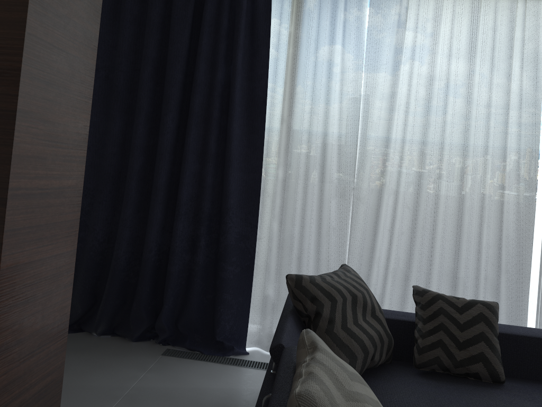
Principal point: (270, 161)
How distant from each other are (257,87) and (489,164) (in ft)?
5.10

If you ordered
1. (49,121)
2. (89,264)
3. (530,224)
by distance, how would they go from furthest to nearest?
(89,264) > (530,224) > (49,121)

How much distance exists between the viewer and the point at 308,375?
3.72 ft

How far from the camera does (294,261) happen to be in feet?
10.1

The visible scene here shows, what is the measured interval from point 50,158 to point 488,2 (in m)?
2.75

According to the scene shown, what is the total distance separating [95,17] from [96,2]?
0.06 meters

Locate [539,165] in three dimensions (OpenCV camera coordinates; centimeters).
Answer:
(172, 2, 299)

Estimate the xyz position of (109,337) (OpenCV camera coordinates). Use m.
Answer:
(-1.06, 1.15, 3.08)

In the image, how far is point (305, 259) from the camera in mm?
3051

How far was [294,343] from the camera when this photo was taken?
171 centimetres

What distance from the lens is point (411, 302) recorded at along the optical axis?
297cm

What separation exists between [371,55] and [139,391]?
2.37 metres

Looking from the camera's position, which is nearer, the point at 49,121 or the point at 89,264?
the point at 49,121

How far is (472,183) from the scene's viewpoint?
2.97m

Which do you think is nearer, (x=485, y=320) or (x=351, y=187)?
(x=485, y=320)

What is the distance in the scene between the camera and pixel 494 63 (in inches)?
116

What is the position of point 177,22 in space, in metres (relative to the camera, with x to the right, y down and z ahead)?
(-0.62, -0.92, 3.10)

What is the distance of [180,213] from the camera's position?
9.94 feet

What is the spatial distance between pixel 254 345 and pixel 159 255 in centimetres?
87

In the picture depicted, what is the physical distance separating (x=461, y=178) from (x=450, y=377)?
1237 mm

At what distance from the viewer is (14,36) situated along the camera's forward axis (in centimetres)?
149

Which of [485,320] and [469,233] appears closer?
[485,320]

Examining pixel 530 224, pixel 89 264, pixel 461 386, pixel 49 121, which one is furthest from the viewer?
pixel 89 264
